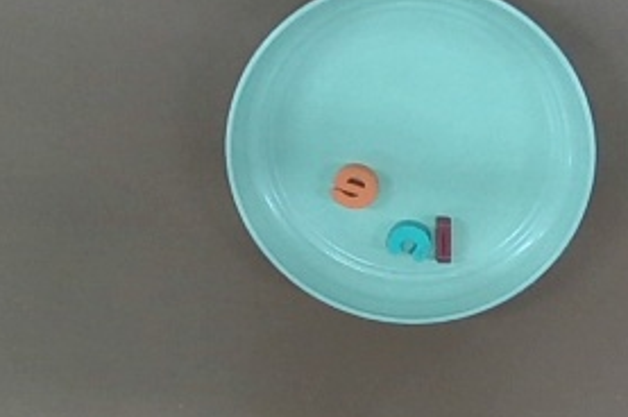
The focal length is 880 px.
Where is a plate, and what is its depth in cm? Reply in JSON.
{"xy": [418, 80], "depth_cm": 47.9}
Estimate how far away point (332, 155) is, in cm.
49.4
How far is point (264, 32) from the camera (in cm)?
47.7
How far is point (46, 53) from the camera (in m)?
0.48
